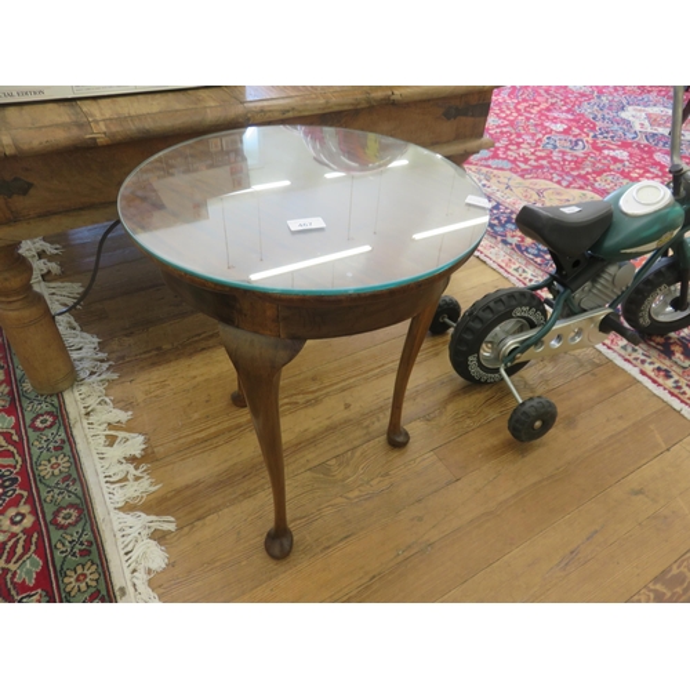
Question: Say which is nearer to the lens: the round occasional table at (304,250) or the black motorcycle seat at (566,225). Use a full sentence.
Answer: The round occasional table at (304,250) and the black motorcycle seat at (566,225) differ in depth, and the closer of them is the round occasional table.

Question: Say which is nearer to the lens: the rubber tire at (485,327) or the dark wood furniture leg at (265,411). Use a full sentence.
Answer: The rubber tire at (485,327) and the dark wood furniture leg at (265,411) differ in depth, and the closer of them is the dark wood furniture leg.

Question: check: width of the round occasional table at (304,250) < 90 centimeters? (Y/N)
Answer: Y

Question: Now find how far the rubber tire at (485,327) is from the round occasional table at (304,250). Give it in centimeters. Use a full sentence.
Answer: From the round occasional table at (304,250) to the rubber tire at (485,327) it is 49.1 centimeters.

